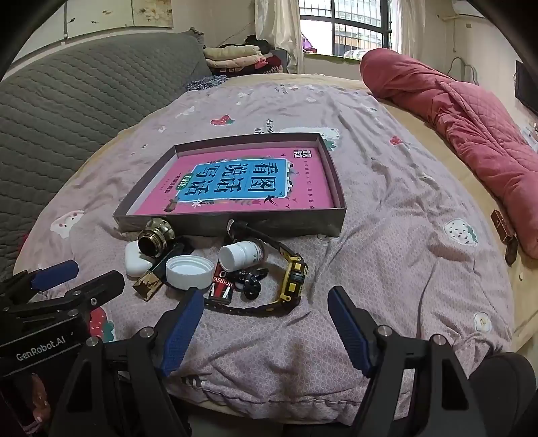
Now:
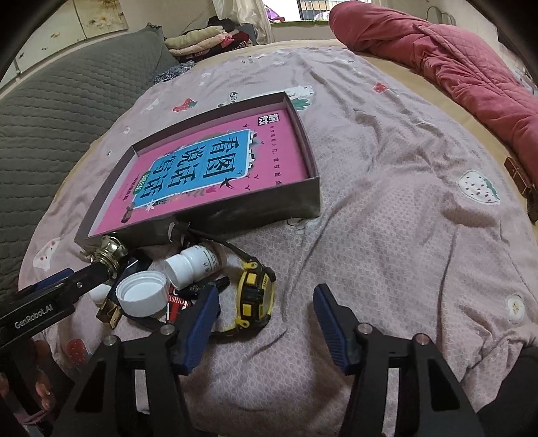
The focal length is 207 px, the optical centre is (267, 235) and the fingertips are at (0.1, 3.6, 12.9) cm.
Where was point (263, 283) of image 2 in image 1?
[304, 271]
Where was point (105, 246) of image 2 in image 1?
[157, 226]
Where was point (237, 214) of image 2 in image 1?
[279, 224]
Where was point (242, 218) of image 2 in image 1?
[283, 228]
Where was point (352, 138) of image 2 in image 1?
[368, 183]
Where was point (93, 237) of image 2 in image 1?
[134, 217]
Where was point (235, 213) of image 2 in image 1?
[277, 224]
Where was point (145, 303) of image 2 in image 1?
[198, 278]
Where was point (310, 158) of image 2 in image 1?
[339, 193]
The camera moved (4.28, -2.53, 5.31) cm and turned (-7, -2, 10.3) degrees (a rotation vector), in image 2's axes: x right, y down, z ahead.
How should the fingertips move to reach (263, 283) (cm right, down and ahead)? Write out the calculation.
Match in image 1: (304, 271)
Lens distortion: small
Corrected for the turn = (304, 271) rotated by (7, 2, -10.3) degrees = (315, 238)
Disparity in x = 315 − 263 = 52 px
Pixels from centre = 315 − 267 = 48 px
Depth = (focal length × move right − pixels from centre × move ahead) ÷ disparity = (207 × 4.28 − 48 × 5.31) ÷ 52 = (885.96 − 254.88) ÷ 52 = 631.08 ÷ 52 = 12.1 cm
Right of the camera = (x − centre x) × depth ÷ focal length = (263 − 267) × 12.1 ÷ 207 = -0.2 cm
Down from the camera = (y − centre y) × depth ÷ focal length = (283 − 235) × 12.1 ÷ 207 = 2.8 cm
Offset = (right, down, depth) − fingertips = (-0.2, 2.8, 12.1) − (0.1, 3.6, 12.9) = (-0.3, -0.8, -0.8) cm
Between the fingers? yes
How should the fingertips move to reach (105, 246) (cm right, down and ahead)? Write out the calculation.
Match in image 1: (157, 226)
Lens distortion: too large to triangulate
Depth ≈ 16.1 cm
Right of the camera ≈ -16.2 cm
Down from the camera ≈ 1.2 cm
Offset = (right, down, depth) − fingertips = (-16.2, 1.2, 16.1) − (0.1, 3.6, 12.9) = (-16.3, -2.4, 3.2) cm
Between the fingers? no
